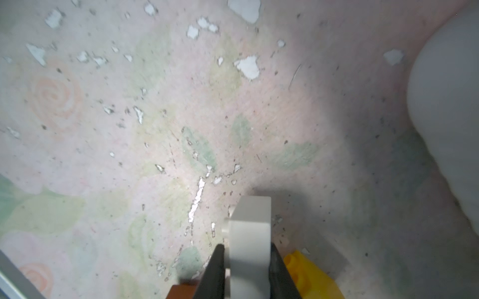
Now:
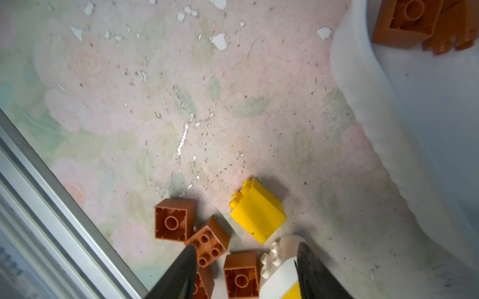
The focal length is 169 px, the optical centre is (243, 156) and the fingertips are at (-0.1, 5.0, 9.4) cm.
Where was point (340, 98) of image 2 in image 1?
[414, 143]
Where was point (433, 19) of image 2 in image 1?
out of view
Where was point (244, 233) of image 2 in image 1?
out of view
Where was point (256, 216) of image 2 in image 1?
out of view
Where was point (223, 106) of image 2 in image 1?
[254, 155]
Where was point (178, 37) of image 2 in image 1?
[189, 60]
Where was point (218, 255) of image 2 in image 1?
out of view
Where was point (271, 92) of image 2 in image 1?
[321, 135]
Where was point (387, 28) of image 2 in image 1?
out of view
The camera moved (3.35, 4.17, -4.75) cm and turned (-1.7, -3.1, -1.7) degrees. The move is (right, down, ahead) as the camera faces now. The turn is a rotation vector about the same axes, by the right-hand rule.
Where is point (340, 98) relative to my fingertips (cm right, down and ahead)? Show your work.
In image 1: (414, 143)
Lens distortion: small
Corrected for the turn = (414, 143) rotated by (1.7, 3.1, 1.7) degrees = (434, 143)
Disparity in x = 434 - 340 = 94 px
Pixels from centre = 434 - 243 = 191 px
Depth = (focal length · move right - pixels from centre · move ahead) / disparity = (169 · 3.35 - 191 · (-4.75)) / 94 = (566.15 - (-907.25)) / 94 = 1473.4 / 94 = 15.7 cm
Right of the camera ≈ 9.1 cm
Down from the camera ≈ -5.0 cm
Offset = (right, down, depth) - fingertips = (9.1, -5.0, 15.7) - (-0.1, 5.0, 9.4) = (9.2, -10.0, 6.3) cm
If I closed now, would that point be between the fingertips? no
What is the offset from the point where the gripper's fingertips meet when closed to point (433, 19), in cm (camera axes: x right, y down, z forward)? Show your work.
In image 1: out of view, so can't triangulate
Depth by eye ≈ 12.2 cm
Right of the camera ≈ 13.7 cm
Down from the camera ≈ -9.3 cm
Offset = (right, down, depth) - fingertips = (13.7, -9.3, 12.2) - (-0.1, 5.0, 9.4) = (13.8, -14.3, 2.8) cm
If I closed now, would that point be between the fingertips? no
